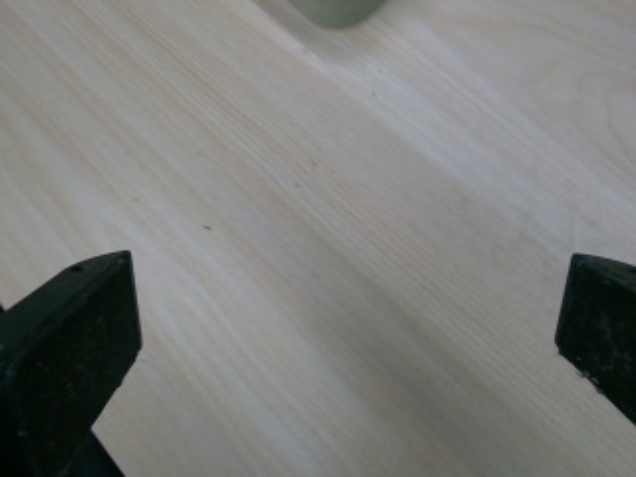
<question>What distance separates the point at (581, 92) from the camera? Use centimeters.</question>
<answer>18.2</answer>
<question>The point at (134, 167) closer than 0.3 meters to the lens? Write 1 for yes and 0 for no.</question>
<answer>1</answer>
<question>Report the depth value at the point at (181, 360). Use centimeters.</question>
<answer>18.5</answer>
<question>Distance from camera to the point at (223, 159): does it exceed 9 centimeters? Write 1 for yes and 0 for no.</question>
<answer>1</answer>
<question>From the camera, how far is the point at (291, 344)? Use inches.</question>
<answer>7.1</answer>
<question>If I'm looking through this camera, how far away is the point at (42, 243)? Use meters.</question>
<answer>0.208</answer>
